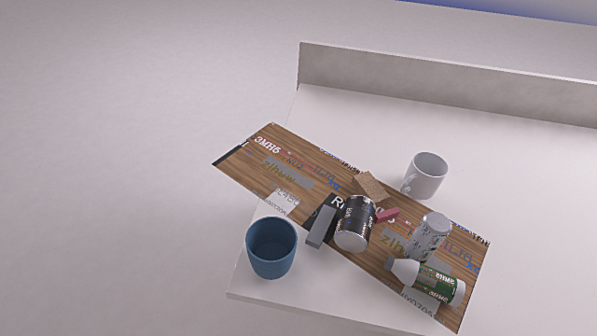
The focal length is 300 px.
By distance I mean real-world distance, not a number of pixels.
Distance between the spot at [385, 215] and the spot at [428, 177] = 14 cm
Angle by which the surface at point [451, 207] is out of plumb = 90°
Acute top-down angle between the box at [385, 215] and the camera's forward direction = 64°
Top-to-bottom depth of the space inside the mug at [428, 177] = 8 cm
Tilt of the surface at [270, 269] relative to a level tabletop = 87°
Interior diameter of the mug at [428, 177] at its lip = 8 cm
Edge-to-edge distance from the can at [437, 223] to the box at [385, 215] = 7 cm
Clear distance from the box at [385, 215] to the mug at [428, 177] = 4 cm
